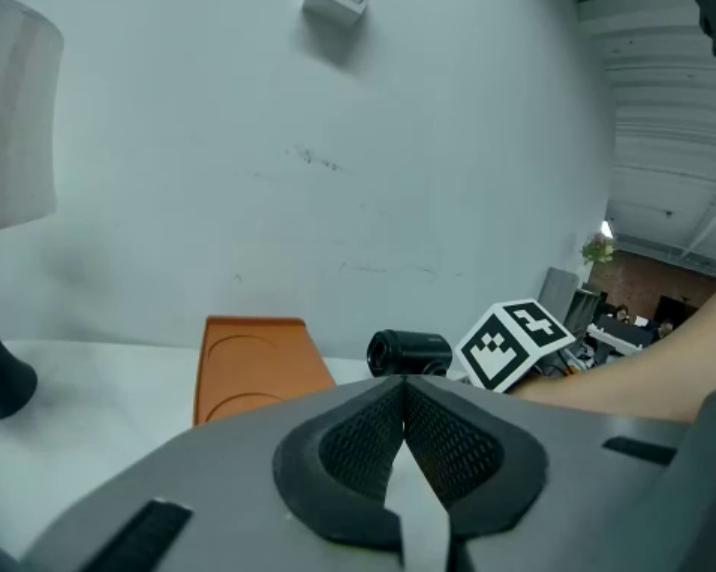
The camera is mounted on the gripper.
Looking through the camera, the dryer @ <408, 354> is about 11.3 inches away.
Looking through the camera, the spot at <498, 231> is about 19.8 inches away.
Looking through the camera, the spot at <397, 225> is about 15.2 inches away.
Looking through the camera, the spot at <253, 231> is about 12.0 inches away.
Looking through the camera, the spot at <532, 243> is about 23.7 inches away.
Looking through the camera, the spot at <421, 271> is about 17.4 inches away.
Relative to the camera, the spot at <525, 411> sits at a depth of 2.4 inches.
